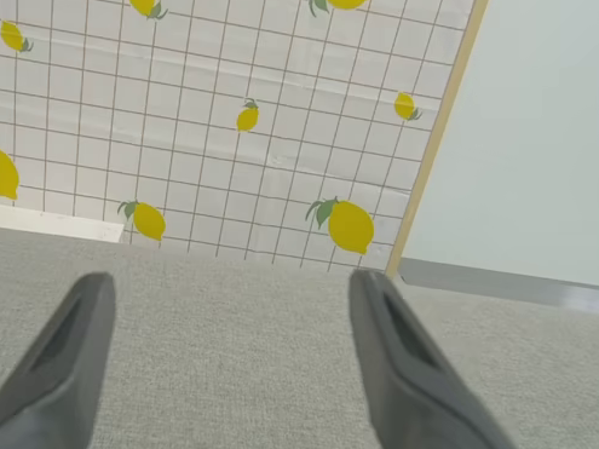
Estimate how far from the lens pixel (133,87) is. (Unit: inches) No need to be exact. 33in
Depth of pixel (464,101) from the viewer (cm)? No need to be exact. 108cm
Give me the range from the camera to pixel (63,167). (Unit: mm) 882mm
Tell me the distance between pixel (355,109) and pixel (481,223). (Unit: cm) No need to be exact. 42cm
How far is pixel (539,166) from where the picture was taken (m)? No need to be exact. 1.16m
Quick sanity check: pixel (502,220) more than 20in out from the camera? Yes
